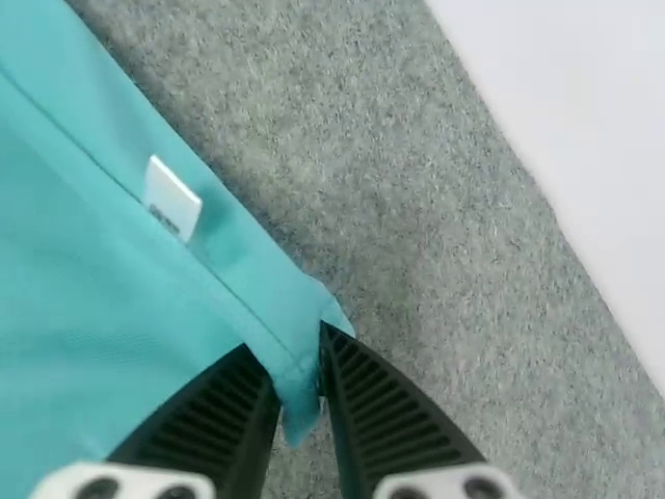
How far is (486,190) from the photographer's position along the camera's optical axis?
0.26m

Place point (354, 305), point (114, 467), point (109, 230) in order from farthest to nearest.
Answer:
point (354, 305) > point (109, 230) > point (114, 467)

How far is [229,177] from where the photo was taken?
0.614 feet

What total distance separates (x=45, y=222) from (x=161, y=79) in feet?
0.23

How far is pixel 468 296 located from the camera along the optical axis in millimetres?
250

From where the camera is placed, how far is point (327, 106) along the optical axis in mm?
212

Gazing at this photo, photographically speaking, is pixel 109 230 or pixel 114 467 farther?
pixel 109 230

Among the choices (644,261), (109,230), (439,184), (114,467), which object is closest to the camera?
(114,467)

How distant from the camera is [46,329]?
0.14m

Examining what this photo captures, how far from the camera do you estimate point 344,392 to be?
0.10 m

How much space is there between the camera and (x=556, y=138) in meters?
0.26

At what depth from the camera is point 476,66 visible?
25.4cm

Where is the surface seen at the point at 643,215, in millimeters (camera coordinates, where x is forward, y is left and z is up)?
(255, -164, 19)

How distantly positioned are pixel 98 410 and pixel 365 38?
190 millimetres

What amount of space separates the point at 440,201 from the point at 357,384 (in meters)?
0.16

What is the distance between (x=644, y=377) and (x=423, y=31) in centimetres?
27.9

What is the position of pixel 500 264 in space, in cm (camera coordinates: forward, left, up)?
(26.3, -8.9, -0.8)

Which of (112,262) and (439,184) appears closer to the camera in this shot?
(112,262)

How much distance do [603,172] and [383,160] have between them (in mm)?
123

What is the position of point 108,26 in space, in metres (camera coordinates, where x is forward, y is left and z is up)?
(0.168, 0.083, 0.080)

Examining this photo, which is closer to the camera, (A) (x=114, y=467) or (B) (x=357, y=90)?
(A) (x=114, y=467)

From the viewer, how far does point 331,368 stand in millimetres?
113

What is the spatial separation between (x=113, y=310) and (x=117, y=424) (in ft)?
0.12
